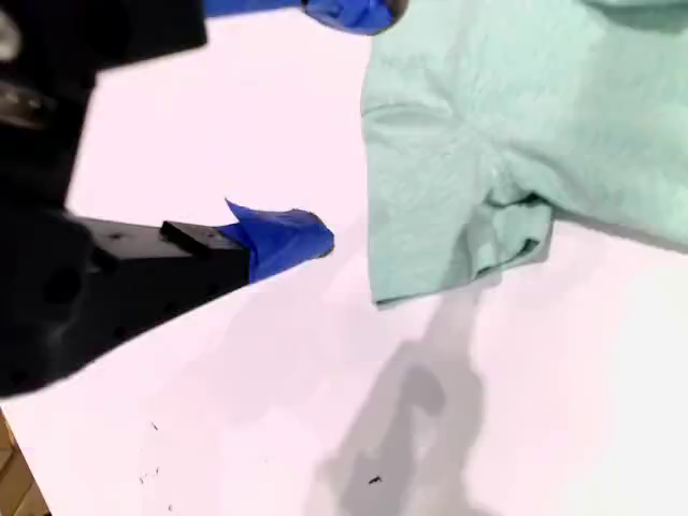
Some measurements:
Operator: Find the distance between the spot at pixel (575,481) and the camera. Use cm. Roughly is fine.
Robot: 12 centimetres
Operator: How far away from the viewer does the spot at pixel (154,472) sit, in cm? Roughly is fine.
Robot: 23 centimetres
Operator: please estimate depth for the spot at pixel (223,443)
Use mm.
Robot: 204 millimetres
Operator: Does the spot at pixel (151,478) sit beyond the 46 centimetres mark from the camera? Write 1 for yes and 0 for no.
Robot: 0
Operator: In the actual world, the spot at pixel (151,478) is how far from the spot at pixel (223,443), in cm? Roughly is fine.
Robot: 6 centimetres
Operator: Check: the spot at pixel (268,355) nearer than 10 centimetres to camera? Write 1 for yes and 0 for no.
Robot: 0
